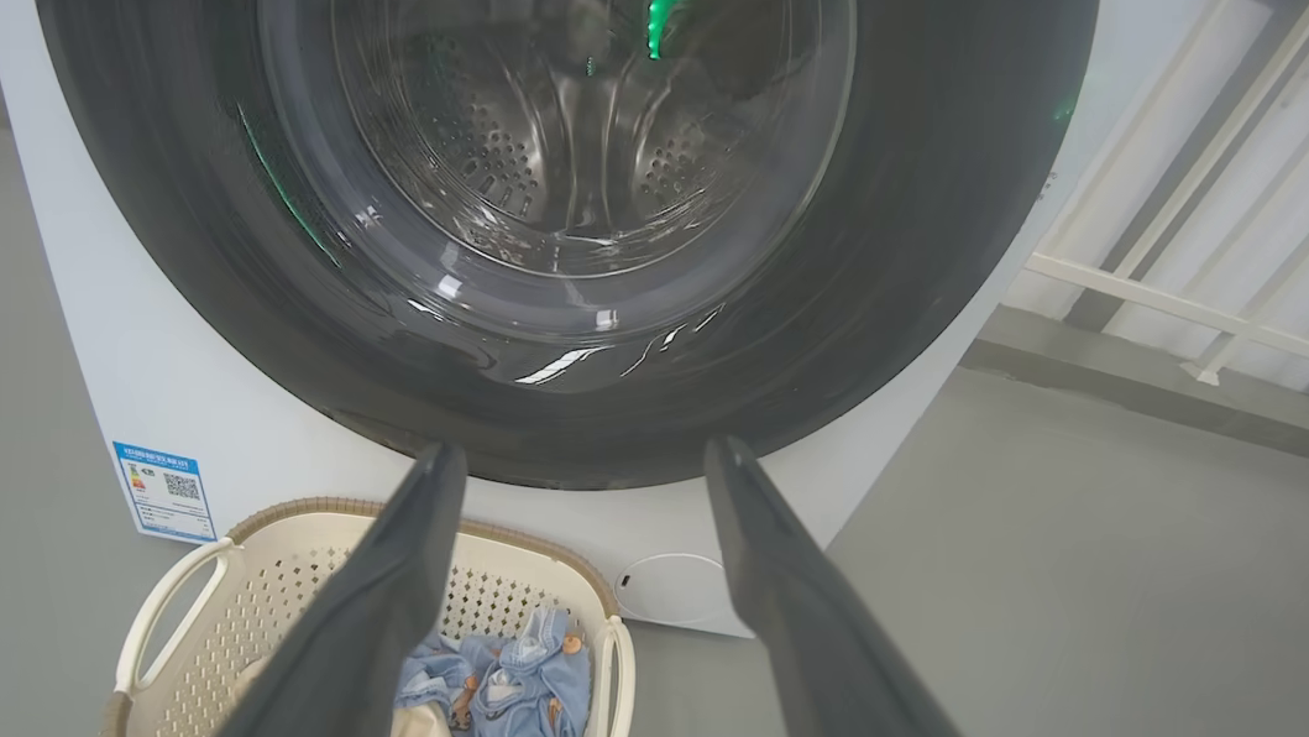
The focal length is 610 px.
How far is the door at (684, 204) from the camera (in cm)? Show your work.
True span ≈ 45.4 cm
Opposite edges: (118, 204), (1032, 204)
Apparent span = 1032 − 118 = 914 px
Distance from the camera = focal length × true span / apparent span = 610 × 45.4 / 914 = 30.3 cm
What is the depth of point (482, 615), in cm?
49.3
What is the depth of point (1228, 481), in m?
1.07
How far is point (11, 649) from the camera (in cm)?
42.7
